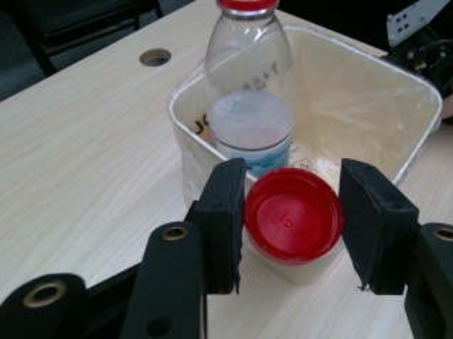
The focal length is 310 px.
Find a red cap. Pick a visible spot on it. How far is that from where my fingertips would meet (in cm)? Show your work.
Where the fingertips would meet: pixel (293, 190), depth ≈ 11.4 cm
Red cap: pixel (293, 216), depth ≈ 9.0 cm
Ahead = object depth - fingertip depth = 9.0 - 11.4 = -2.4 cm
Right of the fingertips ≈ -0.2 cm
Down from the fingertips ≈ 0.6 cm
Distance = √(ahead² + right² + down²) = √((-2.4)² + (-0.2)² + 0.6²) = 2.5 cm
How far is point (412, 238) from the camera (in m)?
0.075
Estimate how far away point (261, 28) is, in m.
0.166
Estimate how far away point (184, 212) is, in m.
0.325
